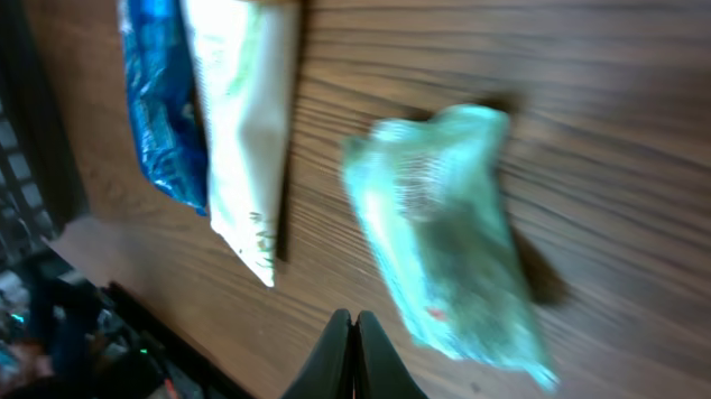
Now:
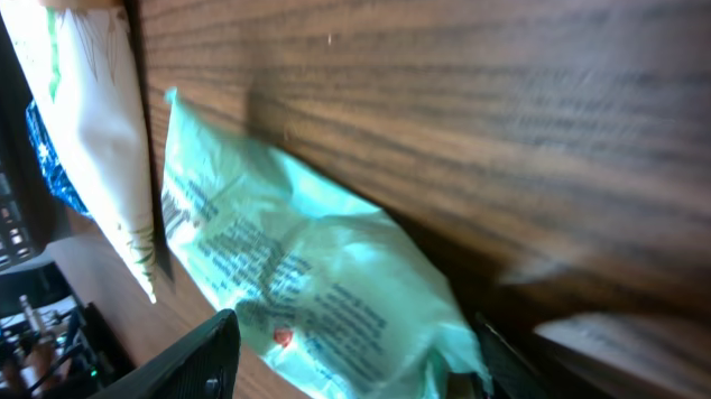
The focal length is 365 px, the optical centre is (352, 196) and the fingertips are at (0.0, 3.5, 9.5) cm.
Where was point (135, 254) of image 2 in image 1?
[265, 243]
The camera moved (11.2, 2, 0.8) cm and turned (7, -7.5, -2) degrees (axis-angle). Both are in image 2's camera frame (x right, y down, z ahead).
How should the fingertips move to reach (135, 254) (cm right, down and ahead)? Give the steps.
Match in image 1: (265, 243)
Lens distortion: small
With the camera's turn undone = (265, 243) rotated by (-7, 7.5, 2) degrees = (311, 285)
Shift in x = 311 − 135 = 176 px
Pixels from centre = 311 − 352 = -41 px
Depth = (focal length × move right − pixels from centre × move ahead) ÷ shift = (365 × 11.2 − (-41) × 0.8) ÷ 176 = (4088 − (-32.8)) ÷ 176 = 4120.8 ÷ 176 = 23.4 cm
Right of the camera ≈ -14.1 cm
Down from the camera ≈ 3.8 cm
From the fingertips = (right, down, depth) − fingertips = (-14.1, 3.8, 23.4) − (0.0, 3.5, 9.5) = (-14.1, 0.3, 13.9) cm
Between the fingers? no
